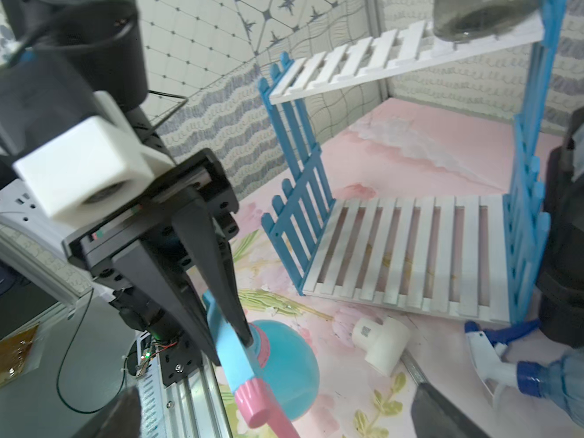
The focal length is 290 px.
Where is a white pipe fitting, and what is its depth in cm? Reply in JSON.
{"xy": [380, 341], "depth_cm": 36.8}
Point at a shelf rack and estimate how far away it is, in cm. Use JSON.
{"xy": [402, 250], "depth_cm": 46.5}
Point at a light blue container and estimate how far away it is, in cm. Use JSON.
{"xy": [284, 368], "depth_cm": 18.9}
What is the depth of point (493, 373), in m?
0.319
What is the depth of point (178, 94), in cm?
65.8
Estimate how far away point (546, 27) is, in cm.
24.1
